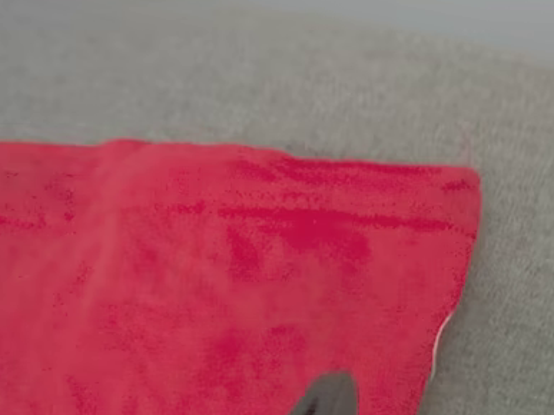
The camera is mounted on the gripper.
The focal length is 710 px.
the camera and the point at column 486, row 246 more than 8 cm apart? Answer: yes
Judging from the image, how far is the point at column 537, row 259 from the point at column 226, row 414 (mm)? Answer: 89
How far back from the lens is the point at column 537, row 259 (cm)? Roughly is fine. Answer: 18
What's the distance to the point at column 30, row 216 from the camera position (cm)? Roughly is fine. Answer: 23
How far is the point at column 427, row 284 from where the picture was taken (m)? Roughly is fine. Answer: 0.19
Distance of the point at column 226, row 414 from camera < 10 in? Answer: yes
